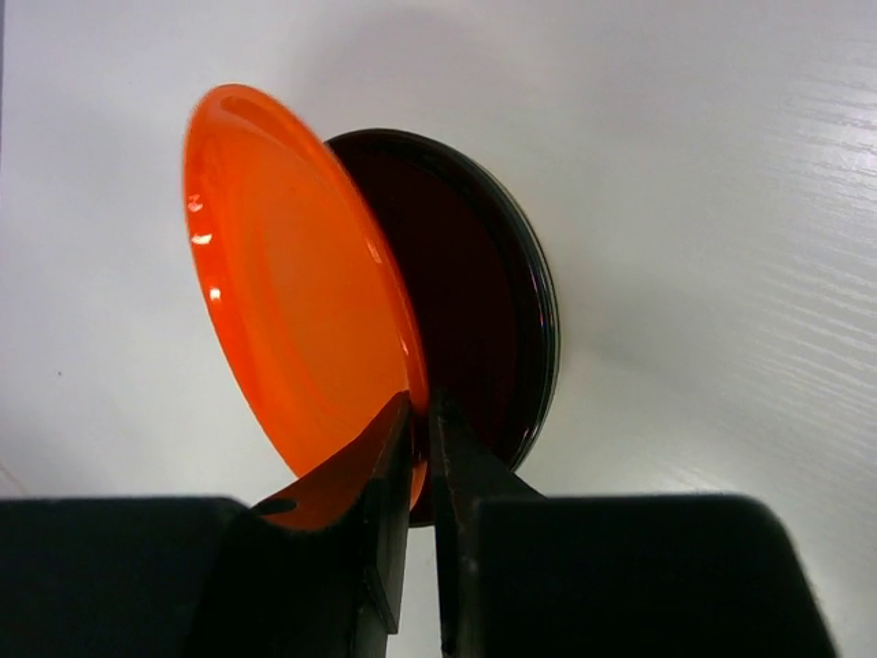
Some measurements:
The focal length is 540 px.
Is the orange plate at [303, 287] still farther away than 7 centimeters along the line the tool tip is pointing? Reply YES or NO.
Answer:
NO
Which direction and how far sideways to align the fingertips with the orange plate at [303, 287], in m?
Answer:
0.043 meters left
